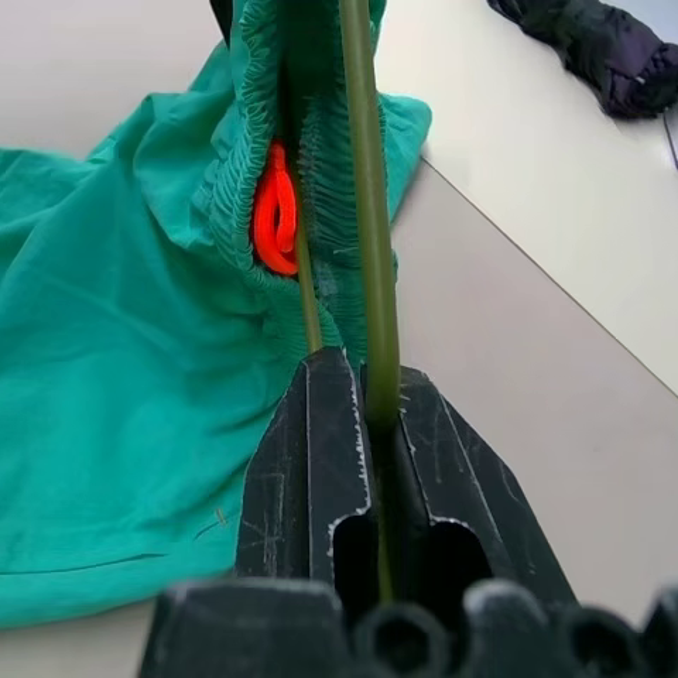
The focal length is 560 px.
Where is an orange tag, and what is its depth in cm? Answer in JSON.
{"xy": [276, 212], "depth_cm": 13.6}
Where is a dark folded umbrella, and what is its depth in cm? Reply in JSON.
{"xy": [599, 51], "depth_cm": 49.9}
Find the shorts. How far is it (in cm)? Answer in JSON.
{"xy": [38, 353], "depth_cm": 24.7}
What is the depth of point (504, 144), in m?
0.443
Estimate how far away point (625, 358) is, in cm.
33.3
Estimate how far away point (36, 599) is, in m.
0.191
